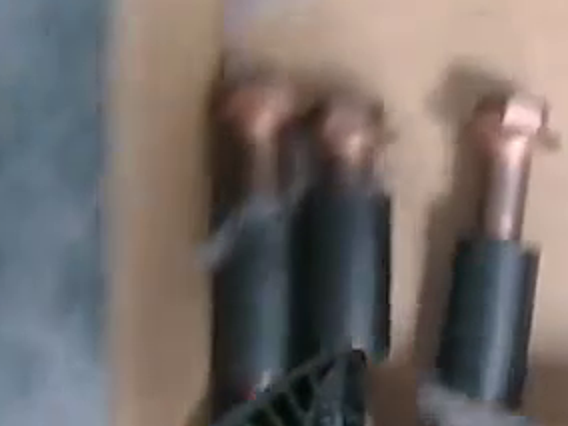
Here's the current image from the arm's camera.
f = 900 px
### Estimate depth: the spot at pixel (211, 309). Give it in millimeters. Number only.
189

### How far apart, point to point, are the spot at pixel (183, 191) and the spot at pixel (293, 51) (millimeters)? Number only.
48

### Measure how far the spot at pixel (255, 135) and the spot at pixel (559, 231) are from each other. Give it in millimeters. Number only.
69

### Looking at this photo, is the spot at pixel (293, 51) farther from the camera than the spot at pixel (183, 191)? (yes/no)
yes

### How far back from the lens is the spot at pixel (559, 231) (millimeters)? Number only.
191

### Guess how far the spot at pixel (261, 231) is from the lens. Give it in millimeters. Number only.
187

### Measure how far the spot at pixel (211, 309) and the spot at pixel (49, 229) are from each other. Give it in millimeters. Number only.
48

